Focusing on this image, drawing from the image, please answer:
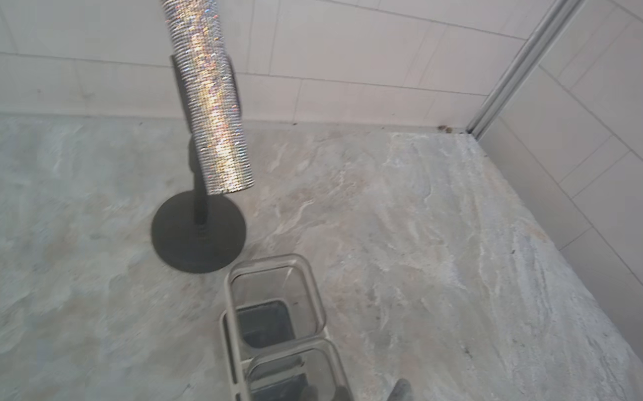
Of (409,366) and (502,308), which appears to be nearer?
(409,366)

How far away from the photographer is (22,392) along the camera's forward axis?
0.932 ft

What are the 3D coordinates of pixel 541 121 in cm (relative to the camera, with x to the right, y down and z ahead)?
(43.6, -14.6, 65.4)

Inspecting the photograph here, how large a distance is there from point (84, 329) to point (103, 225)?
0.12 metres

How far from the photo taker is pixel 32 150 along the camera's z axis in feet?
1.40

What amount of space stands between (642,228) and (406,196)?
372 mm

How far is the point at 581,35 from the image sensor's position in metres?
0.58

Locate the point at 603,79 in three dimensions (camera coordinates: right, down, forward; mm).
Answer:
(476, -192, 558)

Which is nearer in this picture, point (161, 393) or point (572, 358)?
point (161, 393)

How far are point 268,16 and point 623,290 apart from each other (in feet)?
2.30

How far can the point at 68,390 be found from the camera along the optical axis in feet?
0.96

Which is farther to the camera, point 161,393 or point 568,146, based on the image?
point 568,146

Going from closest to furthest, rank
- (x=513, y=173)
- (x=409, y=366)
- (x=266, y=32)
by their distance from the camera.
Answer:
(x=409, y=366)
(x=266, y=32)
(x=513, y=173)

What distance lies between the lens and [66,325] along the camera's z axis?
0.32 metres

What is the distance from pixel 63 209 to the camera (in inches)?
15.42

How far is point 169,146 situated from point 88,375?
0.29 meters

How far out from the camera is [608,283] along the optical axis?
564mm

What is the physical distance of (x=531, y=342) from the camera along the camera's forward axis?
0.45 metres

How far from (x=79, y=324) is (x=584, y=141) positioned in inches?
30.77

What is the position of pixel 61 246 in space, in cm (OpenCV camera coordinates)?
(-28.4, 4.7, 36.7)

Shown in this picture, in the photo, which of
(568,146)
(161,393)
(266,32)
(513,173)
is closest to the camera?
(161,393)

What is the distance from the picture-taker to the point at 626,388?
1.471ft

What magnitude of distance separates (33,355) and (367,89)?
0.57 m
